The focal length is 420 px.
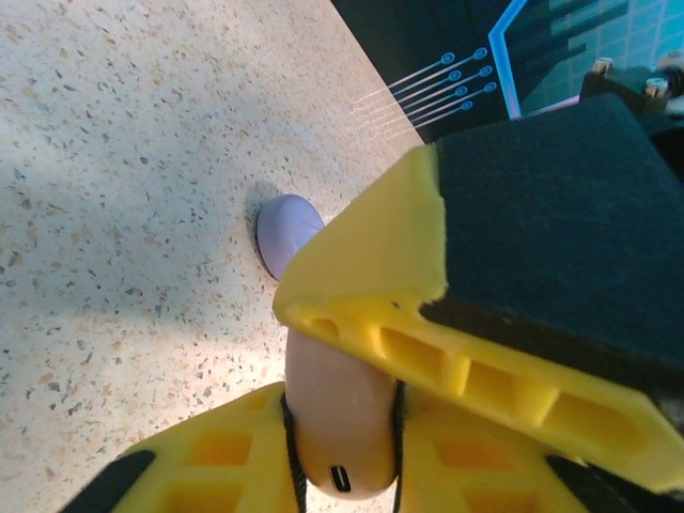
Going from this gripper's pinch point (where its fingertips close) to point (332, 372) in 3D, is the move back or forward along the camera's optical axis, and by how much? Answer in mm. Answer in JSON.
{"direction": "back", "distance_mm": 19}

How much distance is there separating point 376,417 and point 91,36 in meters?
0.164

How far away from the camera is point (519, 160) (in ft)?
0.199

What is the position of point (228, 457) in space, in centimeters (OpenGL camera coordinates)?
(-2.0, -3.5, -7.1)

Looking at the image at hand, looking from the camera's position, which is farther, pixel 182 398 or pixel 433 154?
pixel 182 398

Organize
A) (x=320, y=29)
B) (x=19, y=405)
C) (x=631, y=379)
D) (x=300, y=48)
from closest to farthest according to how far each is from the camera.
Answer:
(x=631, y=379) < (x=19, y=405) < (x=300, y=48) < (x=320, y=29)

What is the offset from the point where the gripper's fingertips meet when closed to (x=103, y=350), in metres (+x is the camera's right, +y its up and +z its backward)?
(-0.072, 0.006, -0.029)

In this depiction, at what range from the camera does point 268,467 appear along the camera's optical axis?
64mm

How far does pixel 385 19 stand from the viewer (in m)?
0.472

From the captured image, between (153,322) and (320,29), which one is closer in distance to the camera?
(153,322)

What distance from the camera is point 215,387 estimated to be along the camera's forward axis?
15.7 cm

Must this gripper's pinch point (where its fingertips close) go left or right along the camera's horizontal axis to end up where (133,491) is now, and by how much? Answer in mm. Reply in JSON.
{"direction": "left", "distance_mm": 31}

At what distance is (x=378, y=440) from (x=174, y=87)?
0.172 m

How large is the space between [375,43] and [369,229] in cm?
50.5

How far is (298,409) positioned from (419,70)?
1.835 ft

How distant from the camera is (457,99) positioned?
2.030 ft

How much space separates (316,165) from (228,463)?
0.797ft

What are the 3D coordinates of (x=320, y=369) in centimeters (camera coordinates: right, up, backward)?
(-0.4, -2.0, -7.5)

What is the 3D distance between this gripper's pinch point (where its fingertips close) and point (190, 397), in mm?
77

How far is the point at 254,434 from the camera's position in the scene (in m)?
0.071

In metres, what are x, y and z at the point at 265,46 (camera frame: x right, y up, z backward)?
(-0.050, 0.137, -0.272)

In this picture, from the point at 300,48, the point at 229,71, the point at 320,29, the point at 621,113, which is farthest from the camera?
the point at 320,29

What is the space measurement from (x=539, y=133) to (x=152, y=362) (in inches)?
5.10

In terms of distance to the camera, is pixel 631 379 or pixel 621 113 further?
pixel 621 113

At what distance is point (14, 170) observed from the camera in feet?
0.374

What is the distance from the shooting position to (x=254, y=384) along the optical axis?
17.7 cm

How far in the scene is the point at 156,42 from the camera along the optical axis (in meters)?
0.179
